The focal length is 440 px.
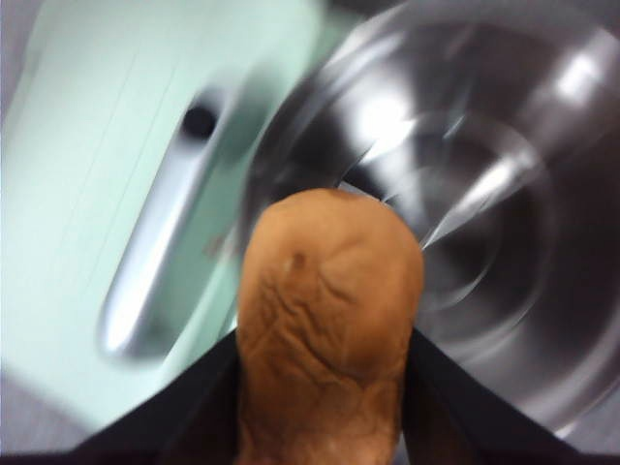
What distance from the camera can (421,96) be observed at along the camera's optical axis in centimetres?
21.5

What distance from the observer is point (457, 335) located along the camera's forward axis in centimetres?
21.8

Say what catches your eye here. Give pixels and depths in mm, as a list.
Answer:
- chrome handle (154, 262): 197 mm
- orange-brown potato (329, 320): 89 mm

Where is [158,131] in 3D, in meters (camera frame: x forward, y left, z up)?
(0.237, 0.086, 0.054)

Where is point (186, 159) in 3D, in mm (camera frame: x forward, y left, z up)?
(193, 58, 32)

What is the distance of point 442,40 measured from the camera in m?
0.207

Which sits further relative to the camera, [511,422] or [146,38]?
[146,38]

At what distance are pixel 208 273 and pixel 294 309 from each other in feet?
0.493

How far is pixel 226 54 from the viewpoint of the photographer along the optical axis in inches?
9.06

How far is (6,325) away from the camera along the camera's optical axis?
0.841 feet

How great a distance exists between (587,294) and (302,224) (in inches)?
6.22

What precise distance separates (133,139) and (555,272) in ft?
0.744

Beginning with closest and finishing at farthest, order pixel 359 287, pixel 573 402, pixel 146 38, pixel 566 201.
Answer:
1. pixel 359 287
2. pixel 573 402
3. pixel 566 201
4. pixel 146 38

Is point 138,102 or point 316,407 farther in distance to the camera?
point 138,102

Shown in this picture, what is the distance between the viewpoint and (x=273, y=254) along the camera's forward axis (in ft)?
0.321

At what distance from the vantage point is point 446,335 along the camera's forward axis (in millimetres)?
219

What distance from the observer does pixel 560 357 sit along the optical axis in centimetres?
18.8

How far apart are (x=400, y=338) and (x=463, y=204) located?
5.64 inches
